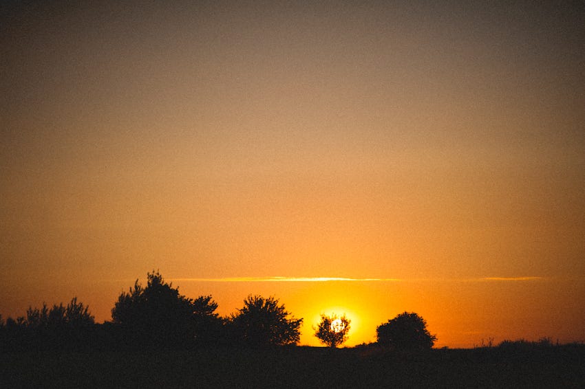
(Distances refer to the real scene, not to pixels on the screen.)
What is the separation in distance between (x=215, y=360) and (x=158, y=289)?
23.3 m

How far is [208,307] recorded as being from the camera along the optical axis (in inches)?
2156

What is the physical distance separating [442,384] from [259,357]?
44.4 feet

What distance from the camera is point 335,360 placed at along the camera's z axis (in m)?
30.5

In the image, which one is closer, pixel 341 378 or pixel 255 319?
pixel 341 378

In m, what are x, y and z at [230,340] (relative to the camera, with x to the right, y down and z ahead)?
(-6.81, 15.99, 55.41)

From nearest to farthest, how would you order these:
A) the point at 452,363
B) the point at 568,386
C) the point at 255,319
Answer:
1. the point at 568,386
2. the point at 452,363
3. the point at 255,319

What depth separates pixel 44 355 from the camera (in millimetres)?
33625

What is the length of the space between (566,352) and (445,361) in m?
6.91

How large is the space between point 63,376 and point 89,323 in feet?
81.4

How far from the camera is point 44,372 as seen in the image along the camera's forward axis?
2597 centimetres

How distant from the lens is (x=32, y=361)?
98.1 feet

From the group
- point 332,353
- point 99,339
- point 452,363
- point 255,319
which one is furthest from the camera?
point 255,319

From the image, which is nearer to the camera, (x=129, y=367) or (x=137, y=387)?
(x=137, y=387)

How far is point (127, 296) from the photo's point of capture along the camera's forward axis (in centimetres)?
5131

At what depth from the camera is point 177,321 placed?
2020 inches

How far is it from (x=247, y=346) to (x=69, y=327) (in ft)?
57.3

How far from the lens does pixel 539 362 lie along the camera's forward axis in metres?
27.4

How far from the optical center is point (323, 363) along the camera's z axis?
2969cm

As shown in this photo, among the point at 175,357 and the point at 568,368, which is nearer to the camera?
the point at 568,368

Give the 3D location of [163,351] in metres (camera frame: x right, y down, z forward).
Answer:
(-9.52, 11.60, 37.38)

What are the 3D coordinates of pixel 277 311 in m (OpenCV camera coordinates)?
(-1.89, 14.33, 61.88)

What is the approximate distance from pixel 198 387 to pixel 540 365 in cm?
1758
